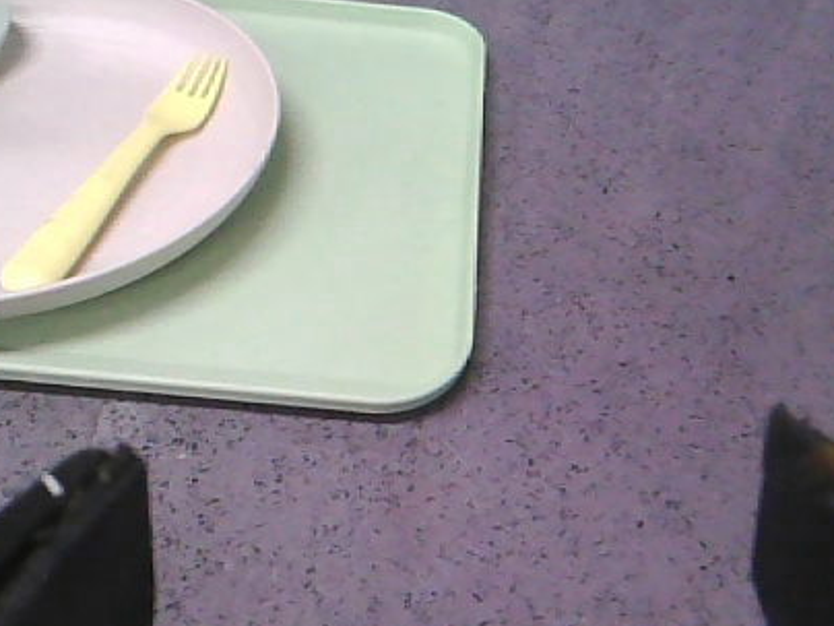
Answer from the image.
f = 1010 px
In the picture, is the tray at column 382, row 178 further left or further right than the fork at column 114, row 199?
right
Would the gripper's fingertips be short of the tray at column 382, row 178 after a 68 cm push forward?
no
